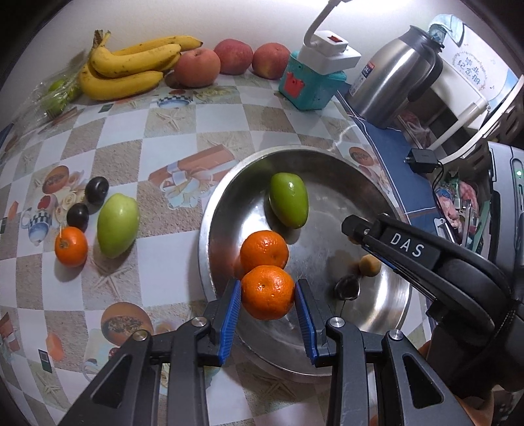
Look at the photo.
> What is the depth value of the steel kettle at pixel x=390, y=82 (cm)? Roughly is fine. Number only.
26
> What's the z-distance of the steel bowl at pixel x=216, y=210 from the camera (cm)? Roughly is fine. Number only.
15
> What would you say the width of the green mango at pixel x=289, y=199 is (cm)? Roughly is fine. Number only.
4
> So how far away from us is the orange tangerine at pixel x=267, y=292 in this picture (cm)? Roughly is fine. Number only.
11
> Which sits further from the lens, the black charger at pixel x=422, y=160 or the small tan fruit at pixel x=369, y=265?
black charger
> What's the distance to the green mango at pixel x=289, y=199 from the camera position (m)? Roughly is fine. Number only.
0.17
